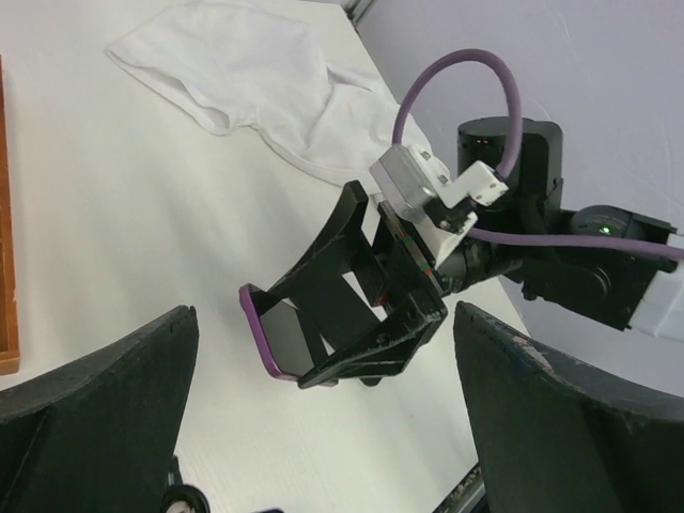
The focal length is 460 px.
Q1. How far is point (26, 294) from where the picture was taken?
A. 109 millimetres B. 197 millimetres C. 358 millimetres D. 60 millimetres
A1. C

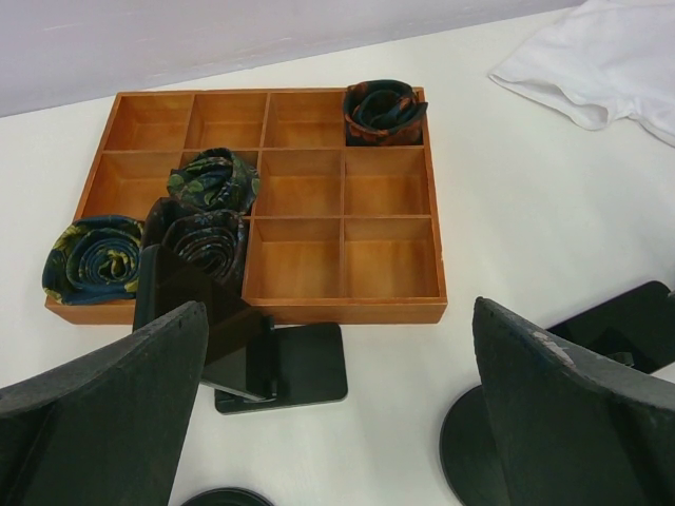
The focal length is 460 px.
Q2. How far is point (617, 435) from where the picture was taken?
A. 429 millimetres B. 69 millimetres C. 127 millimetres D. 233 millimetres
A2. B

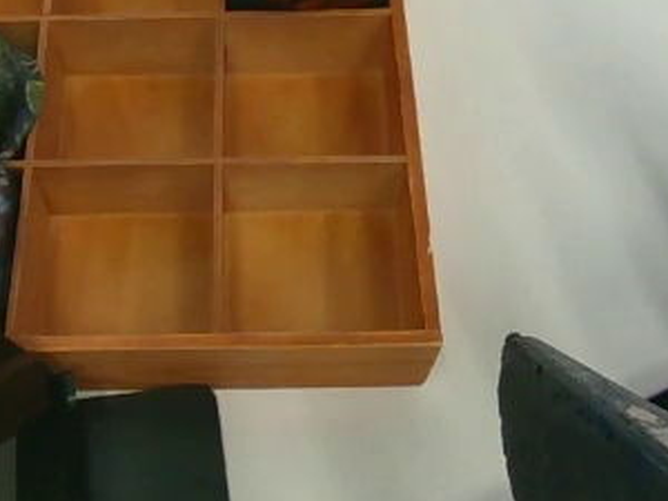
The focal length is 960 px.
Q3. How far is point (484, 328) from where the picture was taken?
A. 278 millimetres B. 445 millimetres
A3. B

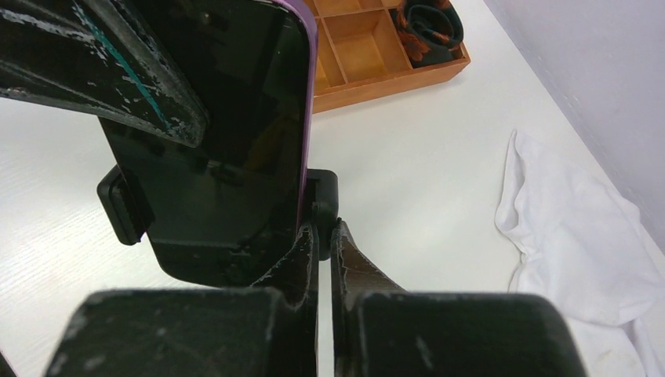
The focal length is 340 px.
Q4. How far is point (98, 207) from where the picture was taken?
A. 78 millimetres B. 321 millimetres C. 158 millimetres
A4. B

